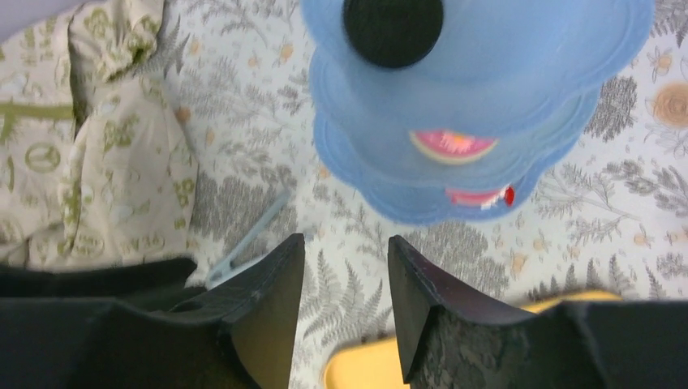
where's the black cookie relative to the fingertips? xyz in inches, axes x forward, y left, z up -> (0.4, -0.9, 3.8)
